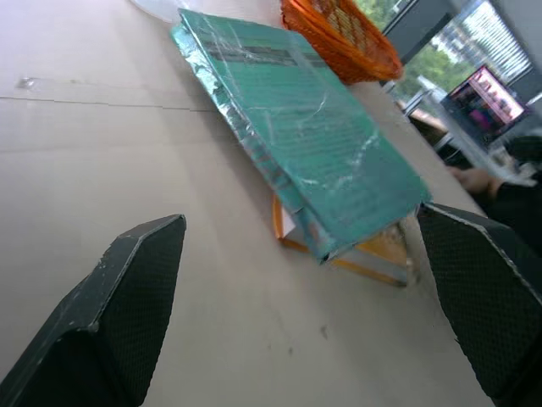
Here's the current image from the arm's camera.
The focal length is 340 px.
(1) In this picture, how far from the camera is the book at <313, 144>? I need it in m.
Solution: Approx. 0.271 m.
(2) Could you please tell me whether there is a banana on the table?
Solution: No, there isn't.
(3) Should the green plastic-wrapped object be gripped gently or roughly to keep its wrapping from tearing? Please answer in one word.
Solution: Gently
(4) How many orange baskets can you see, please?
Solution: Just one
